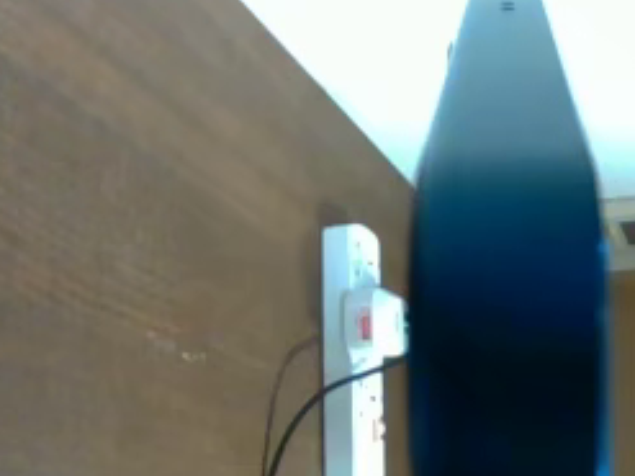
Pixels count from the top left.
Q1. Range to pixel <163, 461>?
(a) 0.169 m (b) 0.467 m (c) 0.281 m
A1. (b) 0.467 m

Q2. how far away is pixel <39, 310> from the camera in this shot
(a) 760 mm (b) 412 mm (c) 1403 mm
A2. (b) 412 mm

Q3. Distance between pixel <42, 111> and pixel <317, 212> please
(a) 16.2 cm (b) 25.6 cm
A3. (b) 25.6 cm

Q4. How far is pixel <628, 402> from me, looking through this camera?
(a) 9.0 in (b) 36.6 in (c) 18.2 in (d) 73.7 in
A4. (b) 36.6 in

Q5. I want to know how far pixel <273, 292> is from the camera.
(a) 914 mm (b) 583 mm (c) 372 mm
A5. (b) 583 mm

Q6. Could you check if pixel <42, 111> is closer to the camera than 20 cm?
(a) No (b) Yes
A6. (a) No

